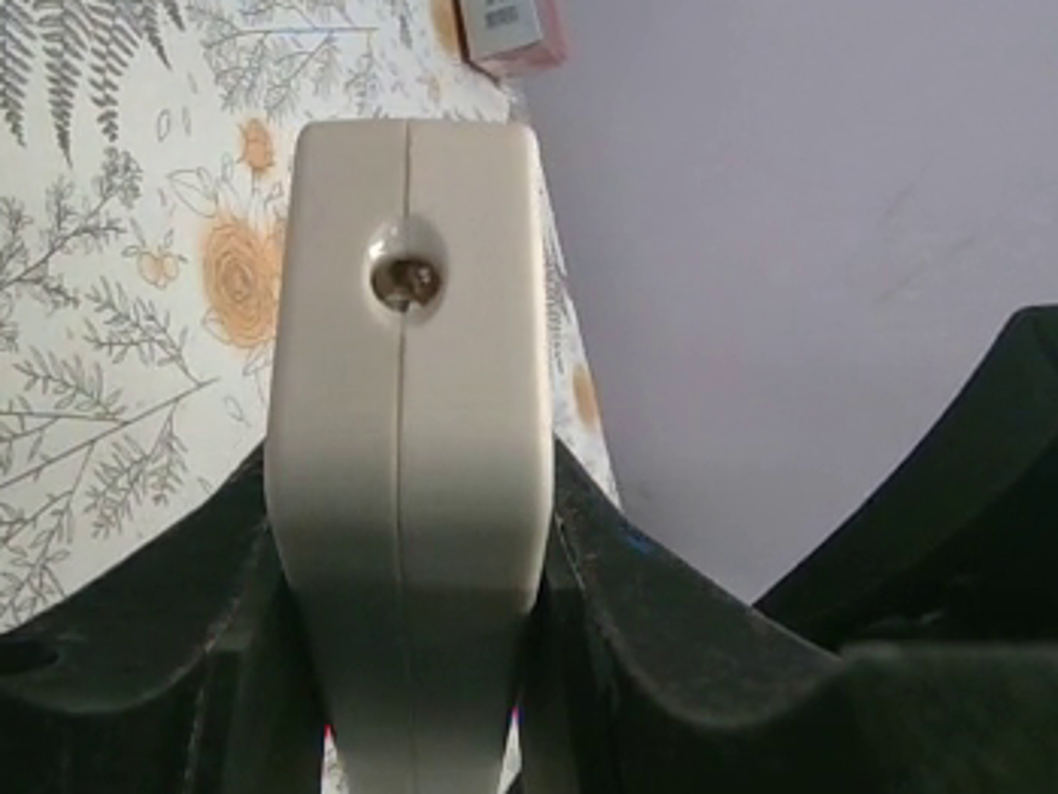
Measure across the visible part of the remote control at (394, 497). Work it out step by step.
Real span: about 2.0 cm
Edge pixels: (268, 497), (550, 497)
Span in pixels = 550 - 268 = 282 px
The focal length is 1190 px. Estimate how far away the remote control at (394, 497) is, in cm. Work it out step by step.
Distance = focal length * real span / span in pixels = 1190 * 2.0 / 282 = 8.4 cm
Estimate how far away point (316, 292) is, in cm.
8.8
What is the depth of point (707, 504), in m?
0.766
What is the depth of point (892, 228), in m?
0.706
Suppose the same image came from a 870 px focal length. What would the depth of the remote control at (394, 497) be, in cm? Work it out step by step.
Distance = focal length * real span / span in pixels = 870 * 2.0 / 282 = 6.2 cm
